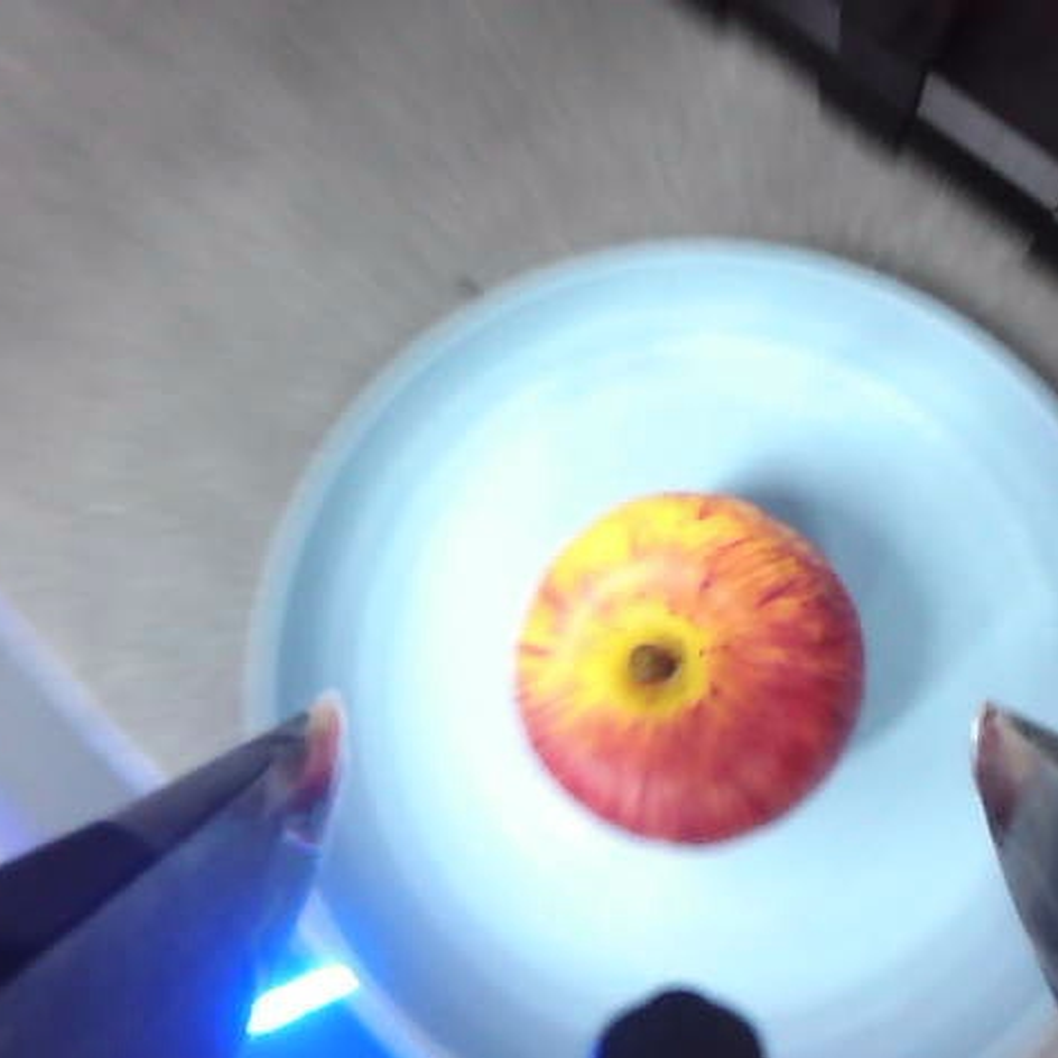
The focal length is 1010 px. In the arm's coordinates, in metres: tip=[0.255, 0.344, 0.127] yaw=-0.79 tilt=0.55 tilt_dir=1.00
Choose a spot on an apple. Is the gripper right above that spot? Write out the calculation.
Apple: pixel (693, 651)
Where the gripper would land: (690, 725)
Offset right in the picture ≈ 0.001 m
Offset up in the picture ≈ 0.012 m
Picture right, in the arm's axes = (cos(yaw), sin(yaw)) = (cos(-0.79), sin(-0.79)) = (0.704, -0.710)
Picture up, in the arm's axes = (-sin(yaw), cos(yaw)) = (0.710, 0.704)
Move = offset right × picture right + offset up × picture up = 0.001 × (0.704, -0.710) + 0.012 × (0.710, 0.704) = (0.009, 0.008) m
New position = tip + move = (0.255, 0.344) + (0.009, 0.008) = (0.264, 0.352) m
Distance to move = √(0.009² + 0.008²) = 0.012 m
Lined up (within 0.02 m)? 0.012 < 0.02, so yes
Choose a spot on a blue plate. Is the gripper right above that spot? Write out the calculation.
Blue plate: pixel (787, 379)
Where the gripper would land: (690, 725)
Offset right in the picture ≈ 0.017 m
Offset up in the picture ≈ 0.079 m
Picture right, in the arm's axes = (cos(yaw), sin(yaw)) = (cos(-0.79), sin(-0.79)) = (0.704, -0.710)
Picture up, in the arm's axes = (-sin(yaw), cos(yaw)) = (0.710, 0.704)
Move = offset right × picture right + offset up × picture up = 0.017 × (0.704, -0.710) + 0.079 × (0.710, 0.704) = (0.068, 0.044) m
New position = tip + move = (0.255, 0.344) + (0.068, 0.044) = (0.323, 0.388) m
Distance to move = √(0.068² + 0.044²) = 0.081 m
Lined up (within 0.02 m)? 0.081 ≥ 0.02, so no
